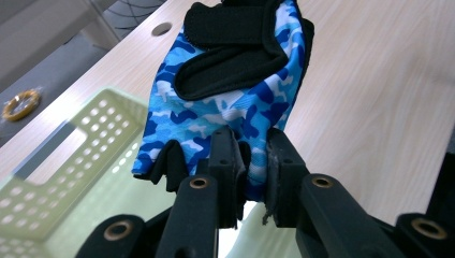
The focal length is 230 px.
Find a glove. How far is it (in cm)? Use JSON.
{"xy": [233, 69], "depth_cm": 9.6}
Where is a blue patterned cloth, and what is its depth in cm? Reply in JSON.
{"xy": [253, 109], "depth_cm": 8.6}
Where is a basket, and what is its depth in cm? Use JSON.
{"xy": [53, 211], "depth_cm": 29.5}
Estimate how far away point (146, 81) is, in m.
0.418
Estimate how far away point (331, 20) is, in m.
0.372
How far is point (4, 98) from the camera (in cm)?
210.1
